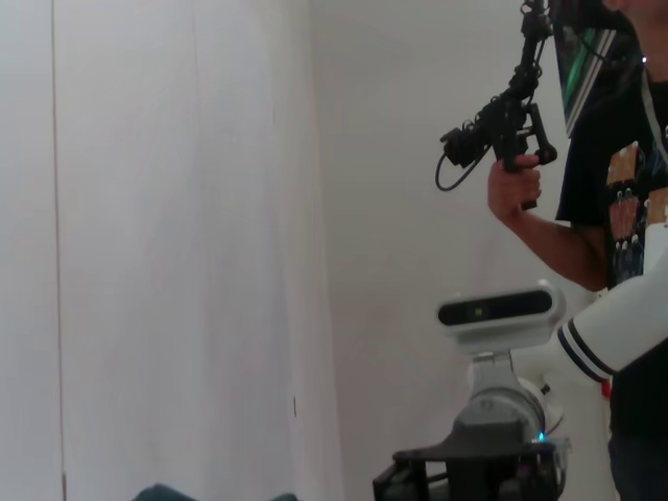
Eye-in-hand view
From this vantage point, how far off is the point at (140,233)? Tell me briefly. It's roughly 2.7ft from the lens.
Can you tell me whether the point at (36,277) or the point at (266,402) is closer to the camera? Tell me briefly. The nearer one is the point at (36,277).
I'd like the distance from the camera to the point at (183,257). Tell me briefly. Roughly 3.1ft.
Let me know the depth of the point at (383,451). Tell me briefly. Estimated at 5.7ft.
Let me know the depth of the point at (394,82). Tell me briefly. 6.0ft from the camera.
Estimate the distance from the camera to the point at (362,115). Tell me briefly. Looks like 6.0ft.
